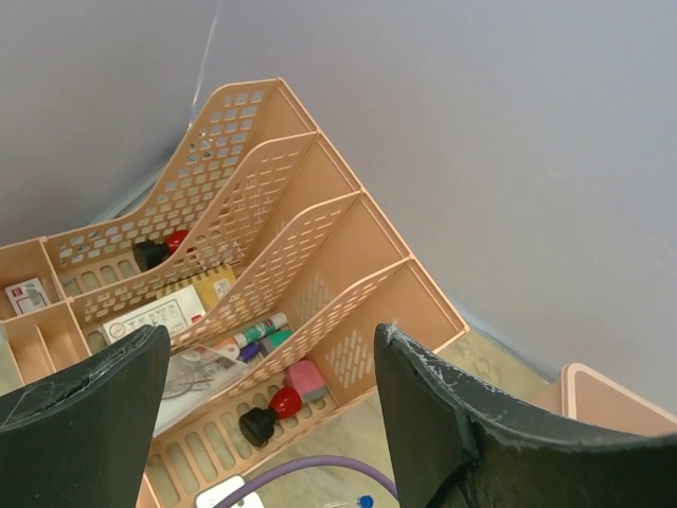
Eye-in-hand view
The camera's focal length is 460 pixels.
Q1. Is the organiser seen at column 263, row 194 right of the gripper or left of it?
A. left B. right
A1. A.

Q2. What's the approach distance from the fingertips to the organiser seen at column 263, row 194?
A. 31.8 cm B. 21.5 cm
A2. A.

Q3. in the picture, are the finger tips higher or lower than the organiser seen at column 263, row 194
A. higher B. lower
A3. B.

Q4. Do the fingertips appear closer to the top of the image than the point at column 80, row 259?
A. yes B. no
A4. B.

